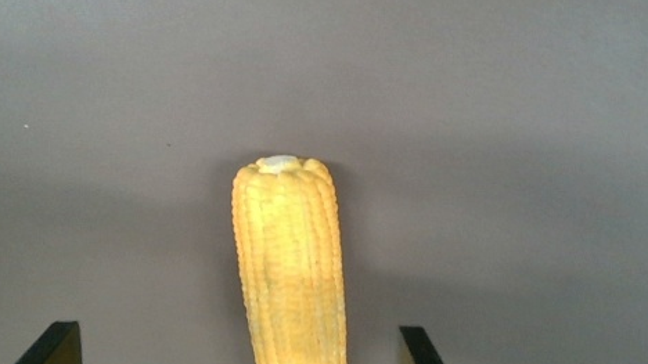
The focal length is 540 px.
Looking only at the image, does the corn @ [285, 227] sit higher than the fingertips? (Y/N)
Y
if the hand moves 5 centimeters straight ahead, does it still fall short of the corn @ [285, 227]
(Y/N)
Y
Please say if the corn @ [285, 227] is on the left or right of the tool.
right
